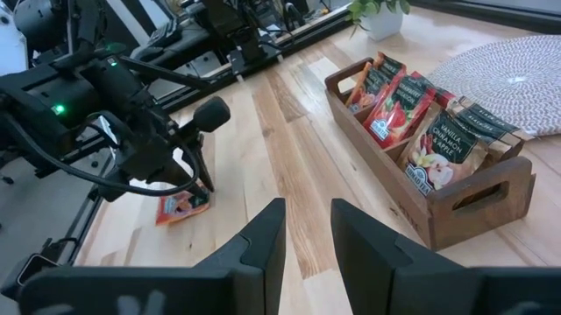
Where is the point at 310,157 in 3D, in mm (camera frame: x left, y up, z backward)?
(-38, 2, -373)

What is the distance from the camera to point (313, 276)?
9.88 inches

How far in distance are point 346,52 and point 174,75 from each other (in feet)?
1.277

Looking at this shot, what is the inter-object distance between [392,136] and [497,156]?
0.095 m

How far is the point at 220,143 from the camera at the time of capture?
0.497 metres

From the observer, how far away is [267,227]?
0.079 metres

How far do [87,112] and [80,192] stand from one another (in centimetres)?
42.7

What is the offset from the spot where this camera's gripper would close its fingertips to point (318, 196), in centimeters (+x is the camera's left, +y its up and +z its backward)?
(-3.1, -2.2, -20.9)

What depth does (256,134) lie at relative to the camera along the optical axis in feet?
1.555

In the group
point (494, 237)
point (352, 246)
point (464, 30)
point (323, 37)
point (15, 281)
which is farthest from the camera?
point (323, 37)

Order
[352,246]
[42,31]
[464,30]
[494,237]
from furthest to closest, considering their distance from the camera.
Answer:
[464,30]
[42,31]
[494,237]
[352,246]

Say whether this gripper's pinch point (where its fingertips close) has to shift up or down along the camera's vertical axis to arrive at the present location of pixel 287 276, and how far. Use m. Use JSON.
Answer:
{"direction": "down", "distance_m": 0.088}

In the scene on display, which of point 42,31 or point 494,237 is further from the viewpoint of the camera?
point 42,31

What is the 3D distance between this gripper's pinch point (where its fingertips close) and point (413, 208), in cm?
15.3

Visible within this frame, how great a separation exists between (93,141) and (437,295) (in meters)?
0.862

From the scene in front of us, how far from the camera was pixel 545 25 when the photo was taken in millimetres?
368

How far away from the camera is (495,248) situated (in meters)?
0.211

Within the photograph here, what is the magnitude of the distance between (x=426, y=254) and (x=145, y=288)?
5.8cm

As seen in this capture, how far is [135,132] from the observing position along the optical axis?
30.2cm

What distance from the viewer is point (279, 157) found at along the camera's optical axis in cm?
40.0

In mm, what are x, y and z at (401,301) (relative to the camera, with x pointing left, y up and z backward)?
(-24, -28, -56)

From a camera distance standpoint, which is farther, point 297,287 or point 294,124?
point 294,124

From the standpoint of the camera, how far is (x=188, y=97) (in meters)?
0.699

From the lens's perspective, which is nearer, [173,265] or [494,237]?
[494,237]

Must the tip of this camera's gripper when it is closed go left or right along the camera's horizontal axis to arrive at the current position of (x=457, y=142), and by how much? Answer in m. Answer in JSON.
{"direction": "right", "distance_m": 0.120}

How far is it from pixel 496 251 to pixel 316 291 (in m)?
0.140

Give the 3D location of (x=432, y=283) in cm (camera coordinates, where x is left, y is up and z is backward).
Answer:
(-2.5, -2.1, -4.7)
